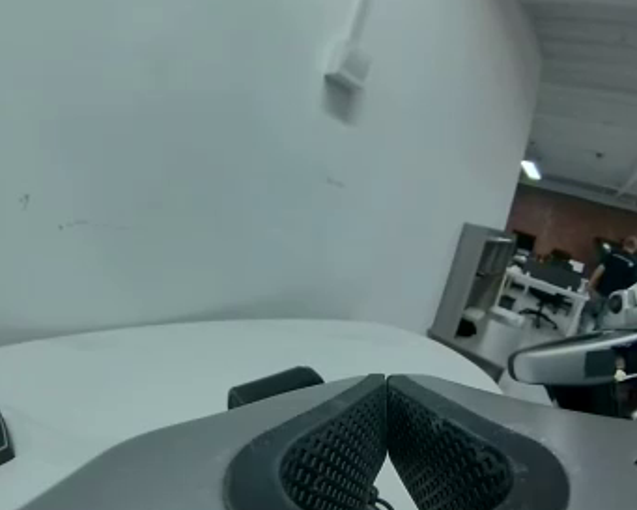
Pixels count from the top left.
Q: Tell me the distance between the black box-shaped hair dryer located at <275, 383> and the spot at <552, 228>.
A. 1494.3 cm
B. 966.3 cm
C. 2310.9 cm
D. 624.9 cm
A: D
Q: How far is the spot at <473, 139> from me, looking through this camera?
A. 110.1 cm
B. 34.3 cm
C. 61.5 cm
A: A
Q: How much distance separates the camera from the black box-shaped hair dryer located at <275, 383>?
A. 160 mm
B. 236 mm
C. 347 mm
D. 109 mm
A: C
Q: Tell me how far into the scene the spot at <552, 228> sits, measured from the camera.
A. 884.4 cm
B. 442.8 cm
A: B
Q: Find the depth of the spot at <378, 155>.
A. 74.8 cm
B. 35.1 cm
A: A
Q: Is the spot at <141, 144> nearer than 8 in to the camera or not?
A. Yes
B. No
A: B
